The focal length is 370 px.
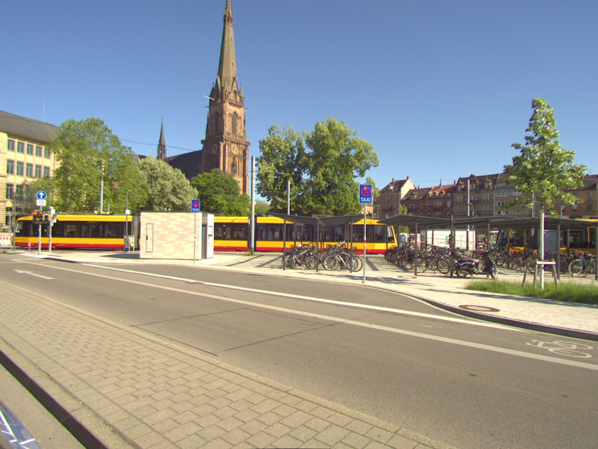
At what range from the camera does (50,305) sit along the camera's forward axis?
22.9 feet

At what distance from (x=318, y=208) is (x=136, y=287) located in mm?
47925

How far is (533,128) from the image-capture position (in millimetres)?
11638

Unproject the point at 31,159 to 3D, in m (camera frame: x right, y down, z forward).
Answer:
(-52.22, -12.34, 71.95)

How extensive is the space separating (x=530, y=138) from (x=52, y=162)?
285ft

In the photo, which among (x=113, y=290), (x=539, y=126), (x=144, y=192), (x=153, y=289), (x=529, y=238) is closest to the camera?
(x=113, y=290)

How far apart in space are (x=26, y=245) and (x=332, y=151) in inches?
1587

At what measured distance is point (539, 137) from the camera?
37.7ft

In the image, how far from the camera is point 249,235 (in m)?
33.2

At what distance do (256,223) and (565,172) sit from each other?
983 inches

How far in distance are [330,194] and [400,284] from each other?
53.8 meters

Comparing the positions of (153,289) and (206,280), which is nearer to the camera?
(153,289)

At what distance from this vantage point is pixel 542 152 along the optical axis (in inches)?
447

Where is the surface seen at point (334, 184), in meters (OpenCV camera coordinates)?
(5.47, -5.98, 57.40)

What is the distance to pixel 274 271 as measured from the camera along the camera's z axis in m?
16.7

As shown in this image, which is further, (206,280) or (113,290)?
(206,280)

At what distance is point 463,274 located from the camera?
1541 centimetres

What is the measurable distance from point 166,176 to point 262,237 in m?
45.6

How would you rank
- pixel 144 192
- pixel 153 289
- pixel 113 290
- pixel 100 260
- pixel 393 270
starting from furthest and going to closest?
pixel 144 192
pixel 100 260
pixel 393 270
pixel 153 289
pixel 113 290

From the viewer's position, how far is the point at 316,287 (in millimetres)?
11321

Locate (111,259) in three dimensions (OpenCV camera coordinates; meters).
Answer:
(-11.92, 2.16, 23.55)

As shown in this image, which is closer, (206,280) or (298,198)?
(206,280)

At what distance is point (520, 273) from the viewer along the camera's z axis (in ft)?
58.1
